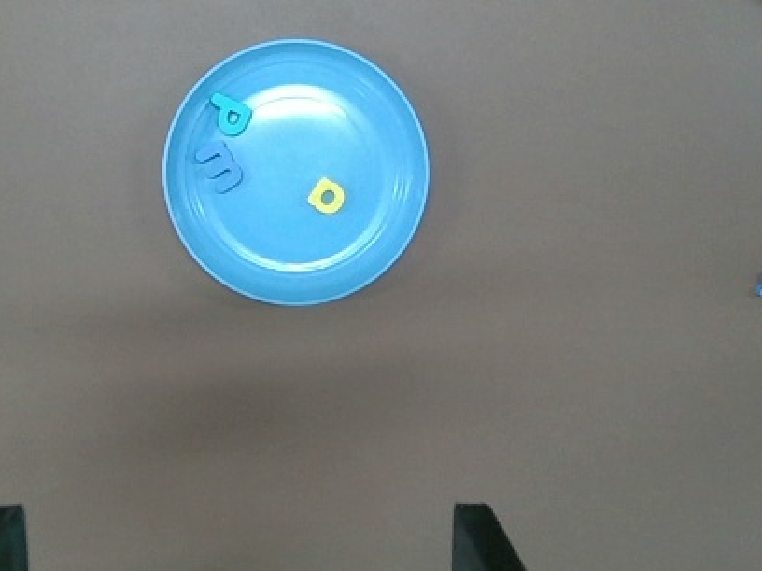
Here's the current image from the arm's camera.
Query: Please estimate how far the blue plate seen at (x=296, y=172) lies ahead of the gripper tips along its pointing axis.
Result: ~39.8 centimetres
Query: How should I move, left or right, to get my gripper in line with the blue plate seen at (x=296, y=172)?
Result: Right
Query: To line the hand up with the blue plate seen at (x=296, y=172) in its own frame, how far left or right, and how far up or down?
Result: 1.6 centimetres to the right, 8.5 centimetres up
